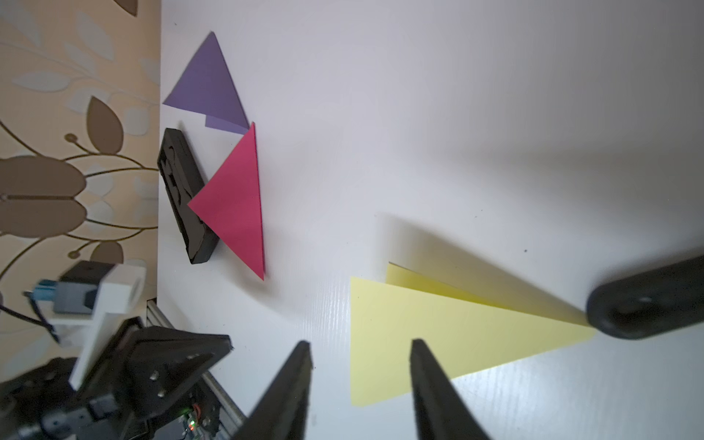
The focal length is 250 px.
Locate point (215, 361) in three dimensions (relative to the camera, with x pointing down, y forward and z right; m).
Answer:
(0.151, 0.274, -0.157)

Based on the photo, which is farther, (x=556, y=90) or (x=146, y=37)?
(x=146, y=37)

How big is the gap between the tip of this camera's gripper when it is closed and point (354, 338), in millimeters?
156

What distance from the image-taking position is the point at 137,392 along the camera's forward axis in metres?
0.24

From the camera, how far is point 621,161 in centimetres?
13.1

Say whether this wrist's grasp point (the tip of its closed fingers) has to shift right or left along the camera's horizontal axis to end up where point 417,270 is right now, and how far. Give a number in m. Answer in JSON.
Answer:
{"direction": "right", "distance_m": 0.049}

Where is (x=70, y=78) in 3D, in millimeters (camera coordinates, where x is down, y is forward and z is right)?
(-262, 504, -586)

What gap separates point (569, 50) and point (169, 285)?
2.462 feet

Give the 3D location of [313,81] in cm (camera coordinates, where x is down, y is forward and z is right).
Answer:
(-13.3, 25.9, -4.5)

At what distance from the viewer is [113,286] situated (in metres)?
0.21

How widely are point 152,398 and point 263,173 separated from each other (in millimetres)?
248

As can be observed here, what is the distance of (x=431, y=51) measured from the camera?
18.7 centimetres

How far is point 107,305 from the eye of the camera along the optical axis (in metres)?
0.21

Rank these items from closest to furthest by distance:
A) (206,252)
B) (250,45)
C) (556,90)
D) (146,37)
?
1. (556,90)
2. (250,45)
3. (206,252)
4. (146,37)

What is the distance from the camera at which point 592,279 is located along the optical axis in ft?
0.46

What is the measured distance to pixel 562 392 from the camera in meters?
0.15

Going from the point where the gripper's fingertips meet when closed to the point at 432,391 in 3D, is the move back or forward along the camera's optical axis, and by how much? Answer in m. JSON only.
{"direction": "back", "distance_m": 0.024}

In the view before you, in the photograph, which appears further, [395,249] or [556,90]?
[395,249]

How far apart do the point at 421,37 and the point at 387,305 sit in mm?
205

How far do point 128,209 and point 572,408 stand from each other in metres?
0.85

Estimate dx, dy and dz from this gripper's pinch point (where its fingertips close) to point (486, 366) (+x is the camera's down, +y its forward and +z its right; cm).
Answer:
(4.8, 7.8, 9.1)

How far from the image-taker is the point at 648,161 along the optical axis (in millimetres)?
125

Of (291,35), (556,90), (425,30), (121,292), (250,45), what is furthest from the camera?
(250,45)

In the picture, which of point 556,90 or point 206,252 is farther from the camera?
point 206,252

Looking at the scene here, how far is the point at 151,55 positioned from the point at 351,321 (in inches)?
29.83

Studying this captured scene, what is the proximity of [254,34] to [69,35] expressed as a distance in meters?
0.48

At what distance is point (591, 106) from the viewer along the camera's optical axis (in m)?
0.14
